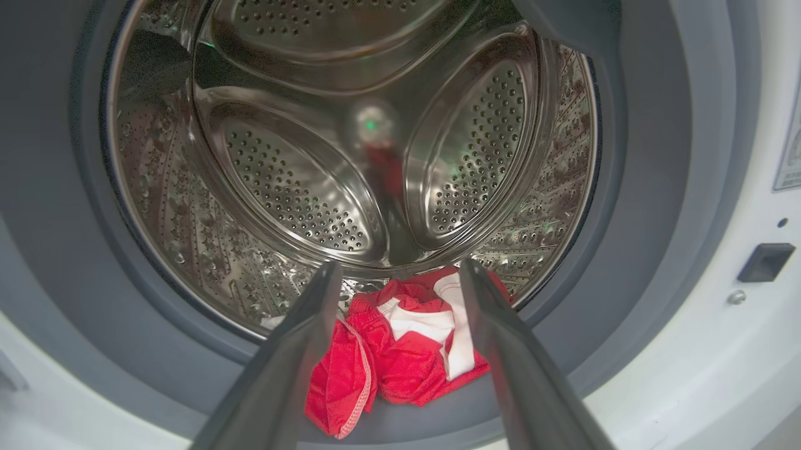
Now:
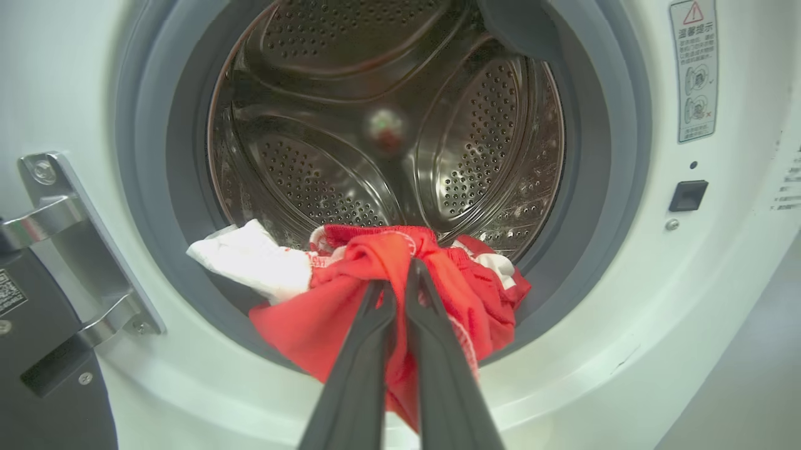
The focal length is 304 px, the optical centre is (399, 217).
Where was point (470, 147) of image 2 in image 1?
[468, 159]
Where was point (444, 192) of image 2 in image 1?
[434, 206]
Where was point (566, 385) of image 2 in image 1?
out of view
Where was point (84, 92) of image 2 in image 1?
out of view
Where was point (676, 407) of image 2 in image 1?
out of view
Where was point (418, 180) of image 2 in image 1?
[406, 190]
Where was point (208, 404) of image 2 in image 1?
out of view
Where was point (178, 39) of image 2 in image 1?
out of view
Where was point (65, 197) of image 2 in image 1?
out of view
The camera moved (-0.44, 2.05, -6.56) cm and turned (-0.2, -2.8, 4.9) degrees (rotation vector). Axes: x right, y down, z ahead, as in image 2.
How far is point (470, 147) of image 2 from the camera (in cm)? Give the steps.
Match in image 1: (468, 159)
Lens distortion: small
With the camera's turn undone = (468, 159) rotated by (0.2, 2.8, -4.9) degrees = (478, 151)
Parallax in x = 478 - 470 = 8 px, too small to triangulate
Depth by eye ~ 51.4 cm
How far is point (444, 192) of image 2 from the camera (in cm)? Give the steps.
Match in image 1: (434, 206)
Lens distortion: small
With the camera's turn undone = (434, 206) rotated by (0.2, 2.8, -4.9) degrees = (448, 201)
Parallax in y = 201 - 192 = 9 px, too small to triangulate
Depth by eye ~ 55.3 cm
